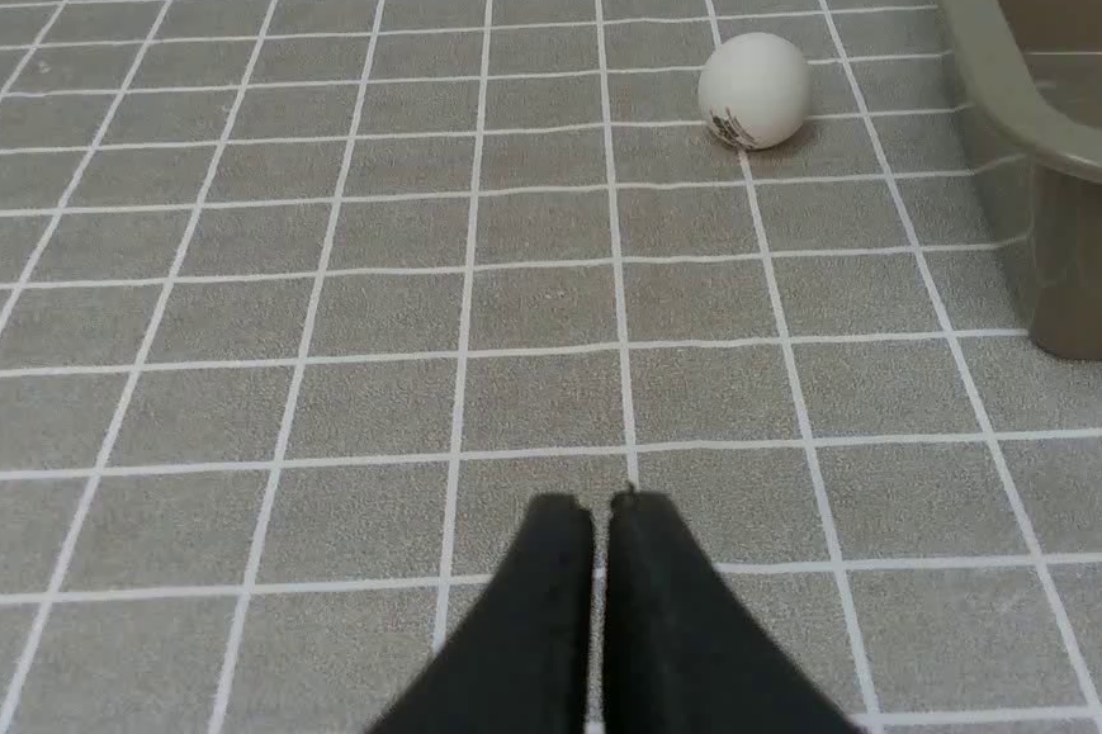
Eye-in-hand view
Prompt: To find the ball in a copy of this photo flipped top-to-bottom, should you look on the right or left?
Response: right

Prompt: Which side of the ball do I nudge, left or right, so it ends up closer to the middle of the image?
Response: right

